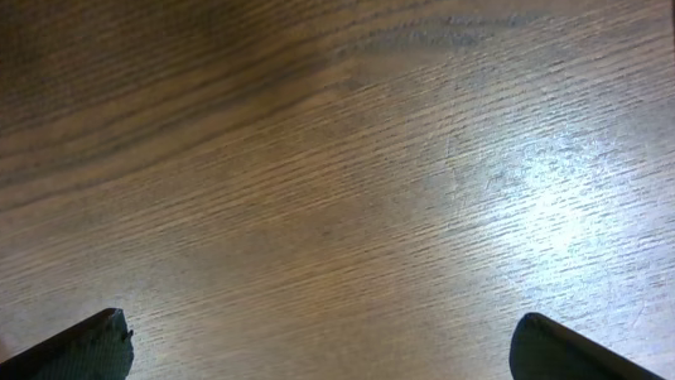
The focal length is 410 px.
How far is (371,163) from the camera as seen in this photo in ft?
0.534

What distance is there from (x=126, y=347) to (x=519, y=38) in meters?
0.153

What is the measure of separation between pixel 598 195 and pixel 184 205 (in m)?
0.171

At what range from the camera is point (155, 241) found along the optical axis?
175 mm

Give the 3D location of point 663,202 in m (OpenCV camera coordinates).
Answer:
(0.135, 0.005, 0.174)

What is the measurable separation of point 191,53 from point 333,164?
0.067 metres

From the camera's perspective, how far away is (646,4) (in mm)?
141

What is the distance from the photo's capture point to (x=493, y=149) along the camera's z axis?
0.162 m

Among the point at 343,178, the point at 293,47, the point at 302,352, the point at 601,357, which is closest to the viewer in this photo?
the point at 601,357

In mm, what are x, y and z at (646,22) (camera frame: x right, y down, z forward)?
(107, -58, 143)

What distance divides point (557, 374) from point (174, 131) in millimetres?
141

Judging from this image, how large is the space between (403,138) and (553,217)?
75 millimetres

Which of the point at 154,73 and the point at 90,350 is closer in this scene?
the point at 90,350

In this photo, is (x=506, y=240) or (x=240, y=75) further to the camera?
(x=506, y=240)

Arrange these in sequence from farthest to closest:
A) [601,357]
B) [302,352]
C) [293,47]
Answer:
[302,352], [293,47], [601,357]

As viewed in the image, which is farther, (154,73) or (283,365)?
(283,365)

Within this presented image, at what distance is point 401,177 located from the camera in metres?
0.166

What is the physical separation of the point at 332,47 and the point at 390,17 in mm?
22

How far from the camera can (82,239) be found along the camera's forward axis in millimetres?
174

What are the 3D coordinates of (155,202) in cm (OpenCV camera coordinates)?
(-7.6, 0.5, 16.7)

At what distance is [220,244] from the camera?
177 mm

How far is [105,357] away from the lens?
0.083m

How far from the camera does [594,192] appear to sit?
0.171m
